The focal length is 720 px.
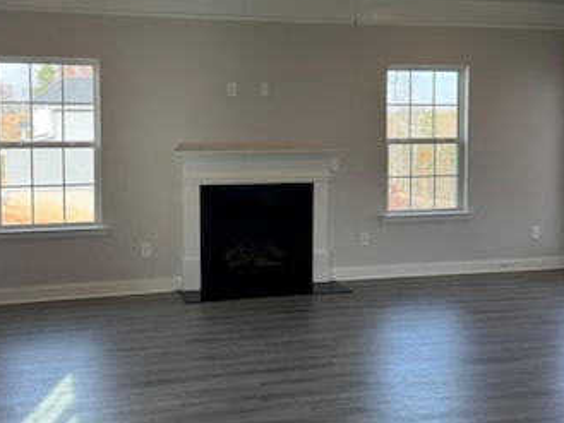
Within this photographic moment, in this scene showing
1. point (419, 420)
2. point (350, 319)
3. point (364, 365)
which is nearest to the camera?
point (419, 420)

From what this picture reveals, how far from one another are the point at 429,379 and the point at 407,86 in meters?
3.41

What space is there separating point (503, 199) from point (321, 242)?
1971 mm

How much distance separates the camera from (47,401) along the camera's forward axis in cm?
390

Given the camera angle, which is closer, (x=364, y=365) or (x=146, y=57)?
(x=364, y=365)

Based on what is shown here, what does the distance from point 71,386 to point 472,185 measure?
176 inches

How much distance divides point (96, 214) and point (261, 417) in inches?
118

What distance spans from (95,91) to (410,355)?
3.37 metres

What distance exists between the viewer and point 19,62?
5845mm

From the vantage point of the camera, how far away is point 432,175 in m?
7.08

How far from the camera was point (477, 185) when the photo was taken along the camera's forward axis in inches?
281

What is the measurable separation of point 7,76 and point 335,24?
291cm

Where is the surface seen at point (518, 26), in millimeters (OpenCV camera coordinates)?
(2327, -1825, 7018)

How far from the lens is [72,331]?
5175 millimetres

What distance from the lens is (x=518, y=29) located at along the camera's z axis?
7036 mm

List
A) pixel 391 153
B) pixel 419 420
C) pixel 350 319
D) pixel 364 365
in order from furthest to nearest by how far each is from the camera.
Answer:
pixel 391 153 → pixel 350 319 → pixel 364 365 → pixel 419 420

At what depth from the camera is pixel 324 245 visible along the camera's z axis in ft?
21.9

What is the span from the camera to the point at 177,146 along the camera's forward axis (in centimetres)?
624

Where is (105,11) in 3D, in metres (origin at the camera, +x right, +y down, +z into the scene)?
(-1.49, -1.69, 5.94)

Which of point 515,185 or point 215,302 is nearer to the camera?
point 215,302

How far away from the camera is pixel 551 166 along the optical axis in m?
7.31

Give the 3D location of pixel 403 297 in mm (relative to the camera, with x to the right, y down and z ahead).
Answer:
(1039, 726, 6237)

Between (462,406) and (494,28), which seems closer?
(462,406)
